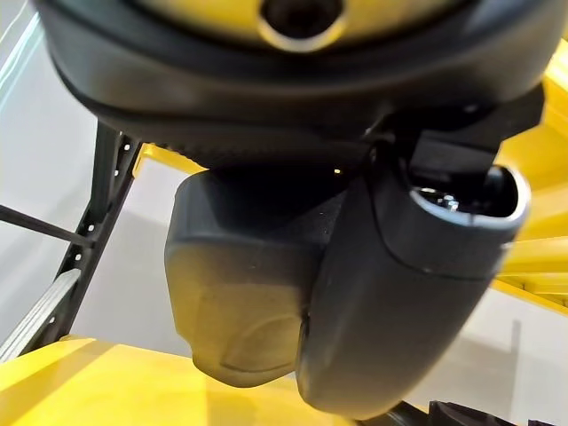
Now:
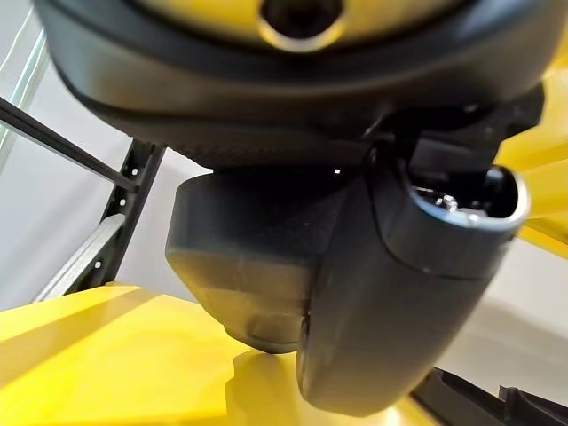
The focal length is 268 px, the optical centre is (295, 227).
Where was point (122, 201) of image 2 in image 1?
[78, 256]
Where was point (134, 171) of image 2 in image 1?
[90, 228]
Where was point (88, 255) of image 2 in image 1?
[43, 312]
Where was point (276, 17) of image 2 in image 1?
on the gripper
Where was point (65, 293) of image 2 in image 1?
[19, 354]
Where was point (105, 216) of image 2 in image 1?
[60, 271]
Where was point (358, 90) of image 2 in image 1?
on the gripper
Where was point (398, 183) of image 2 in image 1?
on the gripper
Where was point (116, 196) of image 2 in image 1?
[72, 252]
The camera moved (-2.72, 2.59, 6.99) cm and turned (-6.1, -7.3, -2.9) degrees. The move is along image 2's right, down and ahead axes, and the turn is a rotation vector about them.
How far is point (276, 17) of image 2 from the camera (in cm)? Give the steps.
Same point in image 1: it moves with the camera, so can't triangulate
Depth by eye ≈ 4.0 cm
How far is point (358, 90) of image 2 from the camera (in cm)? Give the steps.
Same point in image 1: it moves with the camera, so can't triangulate
Depth by eye ≈ 4.7 cm
